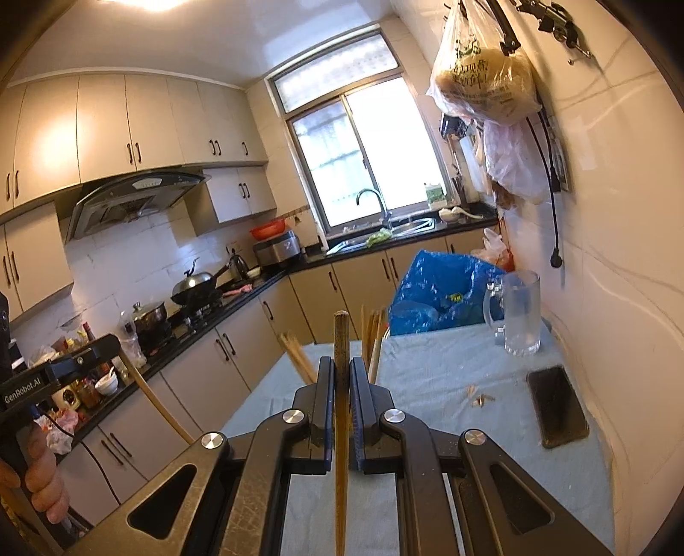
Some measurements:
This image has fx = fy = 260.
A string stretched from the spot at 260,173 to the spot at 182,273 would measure 1.1 m.
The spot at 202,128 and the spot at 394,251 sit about 1.6 m from each other.
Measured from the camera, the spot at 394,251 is 1.5 m away.
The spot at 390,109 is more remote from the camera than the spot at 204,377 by 0.6 m.
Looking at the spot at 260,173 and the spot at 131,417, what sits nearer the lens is the spot at 131,417.
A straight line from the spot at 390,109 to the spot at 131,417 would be 2.5 m long.
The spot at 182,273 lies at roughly 1.6 m from the camera.
